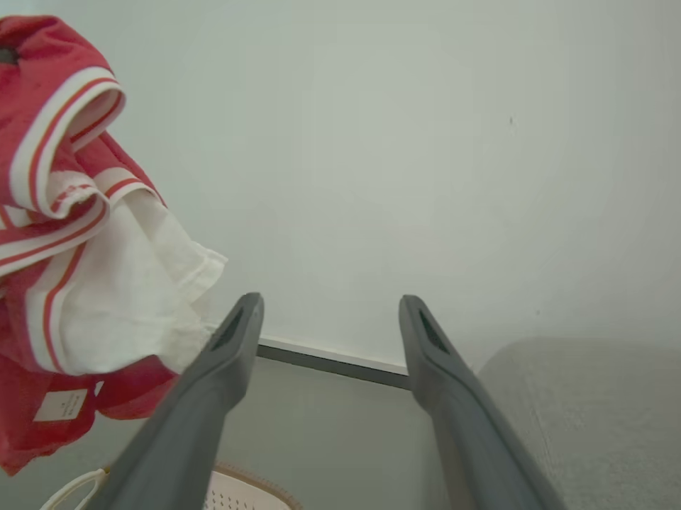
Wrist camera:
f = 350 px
**Question:** Need depth of the small white label tag at pixel (63, 406) from the camera. In meters, please. Use a full sentence.
**Answer:** The small white label tag at pixel (63, 406) is at a depth of 0.226m.

**Question:** Give me the range from the camera to point (314, 84). In meters, please. Tell me briefly.
**Answer:** The depth at point (314, 84) is 0.647m.

**Question:** how far is point (11, 491) from point (27, 336) in real life
In meters, please. Tell me briefly.
**Answer:** Going straight from point (27, 336) to point (11, 491) covers 0.638m.

**Question:** Work out how far point (27, 336) is from the camera's viewpoint. In meters, please. Tell me briefly.
**Answer:** Looking through the camera, point (27, 336) is about 0.173m away.

**Question:** Checking: how far is point (243, 482) from my camera right now, in meters? Tell me briefly.
**Answer:** The distance from the camera to point (243, 482) is 0.437m.

